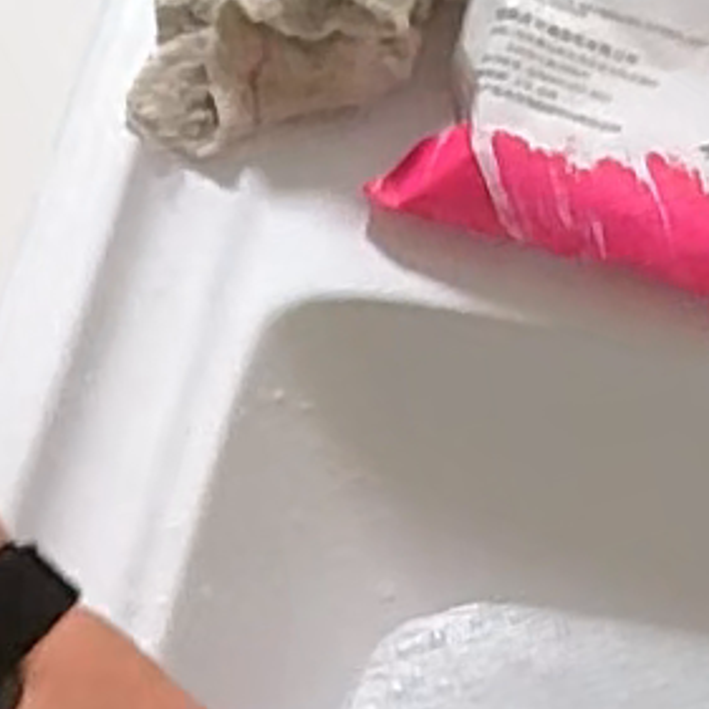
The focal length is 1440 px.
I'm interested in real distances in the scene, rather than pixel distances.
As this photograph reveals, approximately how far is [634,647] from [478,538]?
0.227ft

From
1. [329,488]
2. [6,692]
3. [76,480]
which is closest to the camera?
[6,692]

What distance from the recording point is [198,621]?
1.501 ft

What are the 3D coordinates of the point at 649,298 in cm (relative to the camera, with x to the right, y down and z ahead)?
(9.9, -1.8, 47.4)

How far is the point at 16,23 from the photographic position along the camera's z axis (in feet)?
5.96

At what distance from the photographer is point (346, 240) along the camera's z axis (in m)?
0.49

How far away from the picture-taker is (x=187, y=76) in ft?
1.59

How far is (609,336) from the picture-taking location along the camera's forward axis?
1.580ft

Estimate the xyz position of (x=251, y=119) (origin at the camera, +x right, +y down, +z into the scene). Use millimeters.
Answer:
(-35, -80, 495)

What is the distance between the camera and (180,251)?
48.2cm

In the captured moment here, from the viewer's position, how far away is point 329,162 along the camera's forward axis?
497 mm

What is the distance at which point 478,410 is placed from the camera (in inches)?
19.90

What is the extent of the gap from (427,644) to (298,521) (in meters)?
0.07

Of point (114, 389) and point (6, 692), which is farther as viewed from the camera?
point (114, 389)

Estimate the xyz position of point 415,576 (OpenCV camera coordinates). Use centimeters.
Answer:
(2.3, 8.1, 53.3)

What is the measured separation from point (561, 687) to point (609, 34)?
9.15 inches

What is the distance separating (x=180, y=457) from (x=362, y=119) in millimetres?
131

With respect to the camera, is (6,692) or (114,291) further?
(114,291)

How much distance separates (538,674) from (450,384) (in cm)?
11.2

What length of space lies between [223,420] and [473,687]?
139 mm

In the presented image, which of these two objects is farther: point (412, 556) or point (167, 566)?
point (412, 556)

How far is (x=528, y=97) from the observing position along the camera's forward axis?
463 mm

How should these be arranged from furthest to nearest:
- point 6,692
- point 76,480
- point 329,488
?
point 329,488, point 76,480, point 6,692
